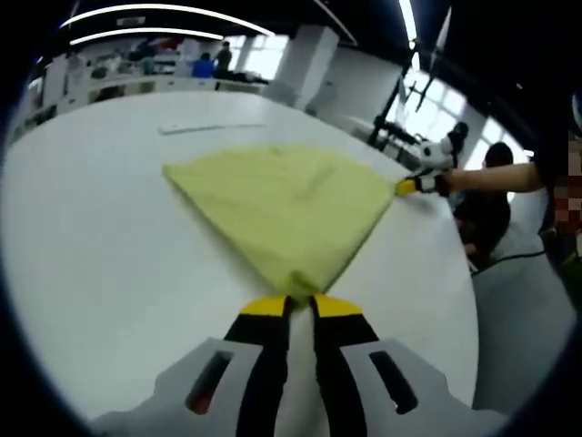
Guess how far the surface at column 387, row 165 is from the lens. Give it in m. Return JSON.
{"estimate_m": 0.585}

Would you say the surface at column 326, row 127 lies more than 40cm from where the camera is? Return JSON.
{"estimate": true}

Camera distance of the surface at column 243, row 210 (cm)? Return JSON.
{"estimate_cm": 16.8}

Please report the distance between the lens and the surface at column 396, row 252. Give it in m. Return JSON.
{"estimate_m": 0.208}

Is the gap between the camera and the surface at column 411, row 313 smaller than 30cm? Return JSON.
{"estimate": true}

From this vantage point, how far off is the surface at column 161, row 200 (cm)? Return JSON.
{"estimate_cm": 14.8}

